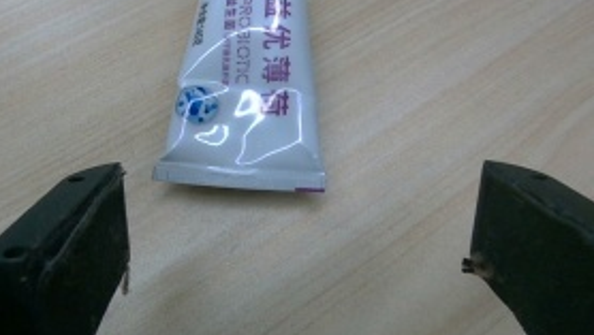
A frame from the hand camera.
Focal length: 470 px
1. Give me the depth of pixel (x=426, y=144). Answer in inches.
5.7 inches
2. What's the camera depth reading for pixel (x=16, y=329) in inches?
2.4 inches
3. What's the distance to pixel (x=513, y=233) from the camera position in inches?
3.2 inches
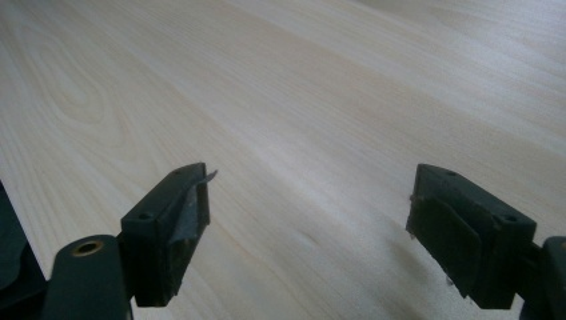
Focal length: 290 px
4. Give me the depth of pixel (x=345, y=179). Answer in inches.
5.4 inches
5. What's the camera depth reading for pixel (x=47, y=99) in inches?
8.0 inches
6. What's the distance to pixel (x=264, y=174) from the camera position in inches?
5.7 inches
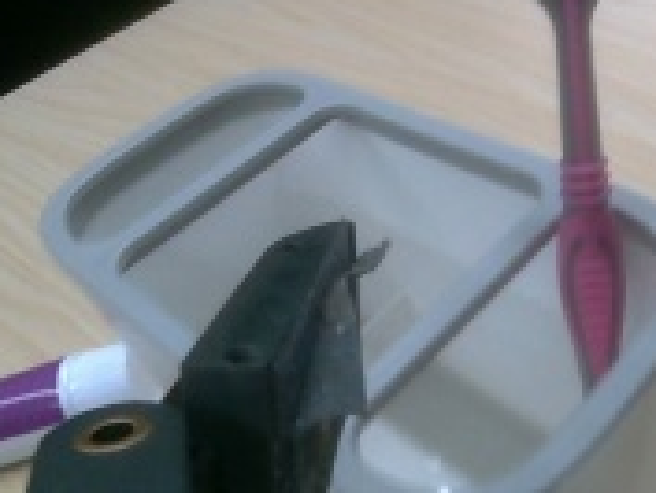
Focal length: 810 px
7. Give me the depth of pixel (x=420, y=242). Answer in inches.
8.8 inches
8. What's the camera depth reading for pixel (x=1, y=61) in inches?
33.9 inches
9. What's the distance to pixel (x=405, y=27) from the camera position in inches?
18.1 inches
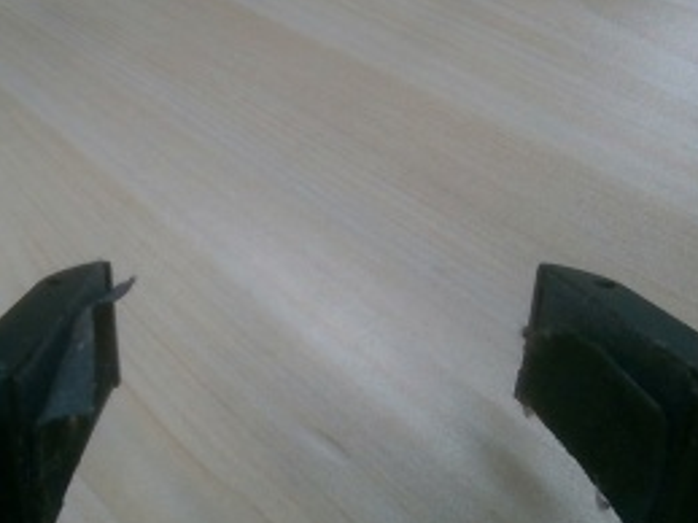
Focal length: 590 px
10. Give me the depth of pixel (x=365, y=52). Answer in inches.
7.6 inches
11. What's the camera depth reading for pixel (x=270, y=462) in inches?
5.0 inches
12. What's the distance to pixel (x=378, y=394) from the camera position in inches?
5.2 inches
